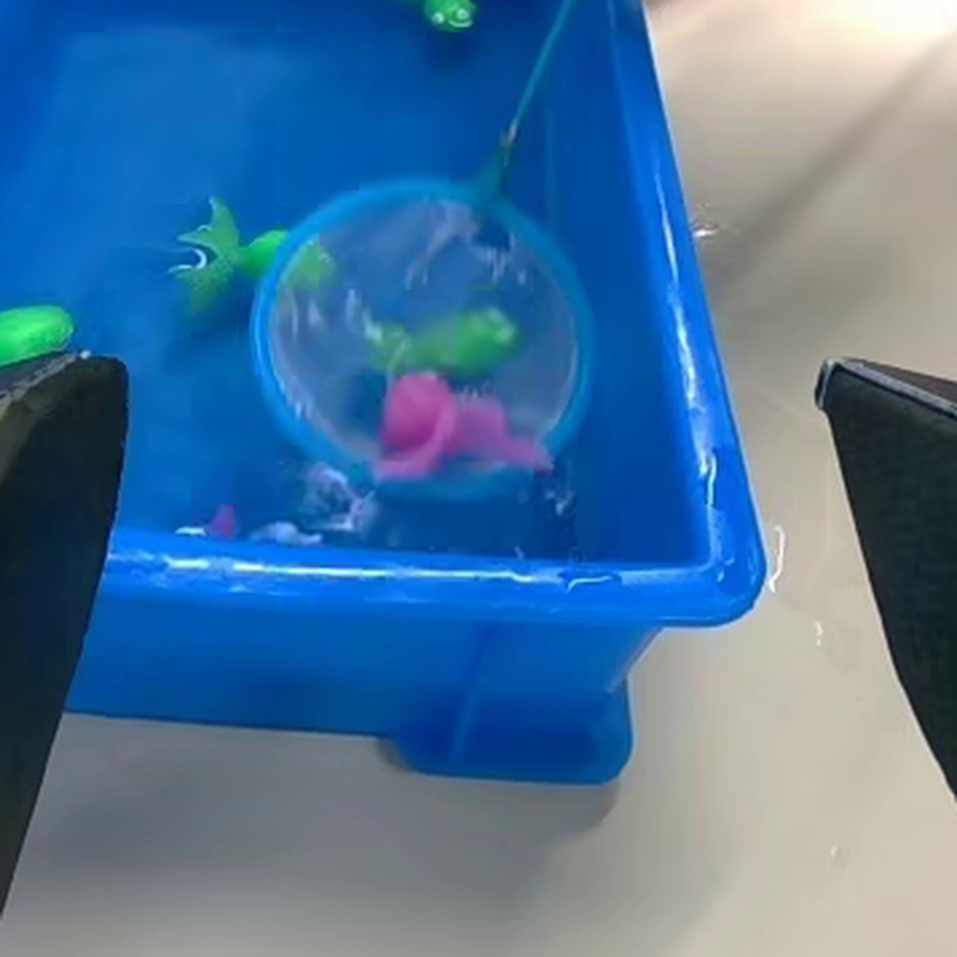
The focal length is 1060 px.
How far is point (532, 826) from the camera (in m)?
0.209
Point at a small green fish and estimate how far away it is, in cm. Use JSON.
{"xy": [467, 344], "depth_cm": 24.5}
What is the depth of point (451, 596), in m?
0.153
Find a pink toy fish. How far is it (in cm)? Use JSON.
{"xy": [432, 424], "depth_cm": 23.2}
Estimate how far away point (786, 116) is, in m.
0.378
